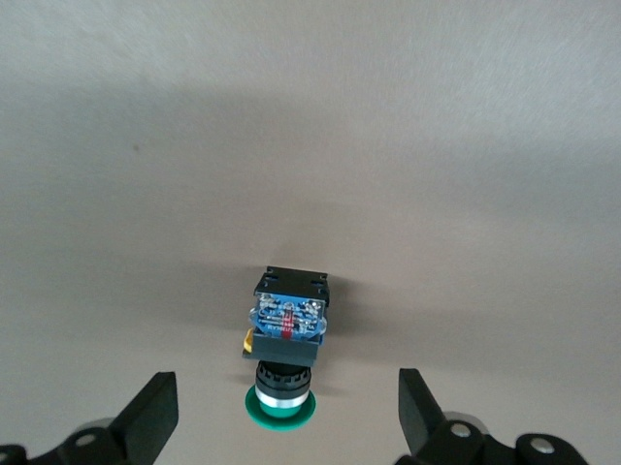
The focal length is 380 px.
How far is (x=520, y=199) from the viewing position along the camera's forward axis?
178 millimetres

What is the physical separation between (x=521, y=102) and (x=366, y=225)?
0.087 meters

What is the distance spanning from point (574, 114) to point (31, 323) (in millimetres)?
305

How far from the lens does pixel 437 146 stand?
0.563 ft

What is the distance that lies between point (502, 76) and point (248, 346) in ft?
0.560

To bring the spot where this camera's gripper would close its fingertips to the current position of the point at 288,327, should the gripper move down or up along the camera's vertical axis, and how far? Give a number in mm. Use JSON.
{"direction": "up", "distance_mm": 19}

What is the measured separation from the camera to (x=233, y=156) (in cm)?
17.9

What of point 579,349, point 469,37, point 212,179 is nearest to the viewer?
point 469,37

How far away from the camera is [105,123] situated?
0.579 feet

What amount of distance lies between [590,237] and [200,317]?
20.7 centimetres

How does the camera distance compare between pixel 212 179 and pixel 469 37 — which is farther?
pixel 212 179

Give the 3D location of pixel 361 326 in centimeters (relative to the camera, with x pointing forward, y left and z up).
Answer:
(20.9, -2.7, -5.0)

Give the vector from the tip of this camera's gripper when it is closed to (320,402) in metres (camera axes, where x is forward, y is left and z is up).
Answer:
(0.065, -0.015, -0.039)

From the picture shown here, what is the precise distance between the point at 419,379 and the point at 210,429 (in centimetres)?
16.5

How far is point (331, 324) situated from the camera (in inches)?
8.25

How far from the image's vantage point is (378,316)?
0.205 meters

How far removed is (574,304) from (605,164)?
0.241 ft

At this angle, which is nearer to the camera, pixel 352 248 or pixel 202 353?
pixel 352 248

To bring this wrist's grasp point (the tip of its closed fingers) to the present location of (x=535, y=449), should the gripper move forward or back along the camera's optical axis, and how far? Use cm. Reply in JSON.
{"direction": "back", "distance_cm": 7.0}

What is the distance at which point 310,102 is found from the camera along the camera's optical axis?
6.62 inches

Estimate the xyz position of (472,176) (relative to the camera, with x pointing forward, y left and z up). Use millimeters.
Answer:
(176, -74, 28)

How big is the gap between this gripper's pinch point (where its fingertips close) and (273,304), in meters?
0.034

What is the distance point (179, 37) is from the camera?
16.2 cm

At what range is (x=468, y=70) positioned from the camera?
0.160 meters

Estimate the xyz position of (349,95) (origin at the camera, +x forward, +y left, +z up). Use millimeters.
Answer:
(166, -16, 63)

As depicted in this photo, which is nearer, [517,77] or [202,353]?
[517,77]

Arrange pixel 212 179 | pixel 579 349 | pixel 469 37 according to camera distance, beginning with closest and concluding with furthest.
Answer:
pixel 469 37 < pixel 212 179 < pixel 579 349
